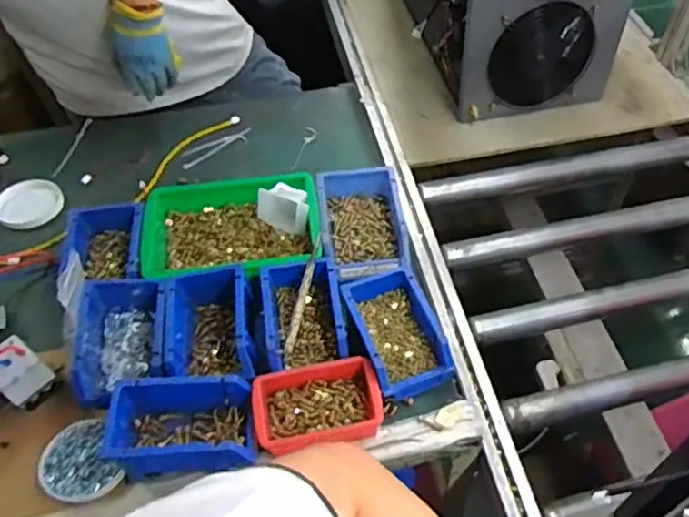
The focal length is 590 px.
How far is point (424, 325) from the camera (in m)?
0.763
